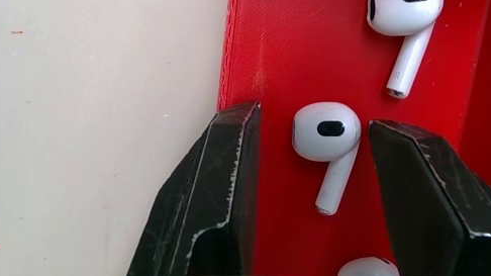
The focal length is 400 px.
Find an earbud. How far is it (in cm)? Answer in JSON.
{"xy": [405, 5], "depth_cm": 9.8}
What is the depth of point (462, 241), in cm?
6.2
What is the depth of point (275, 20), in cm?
10.3
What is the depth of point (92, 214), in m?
0.107
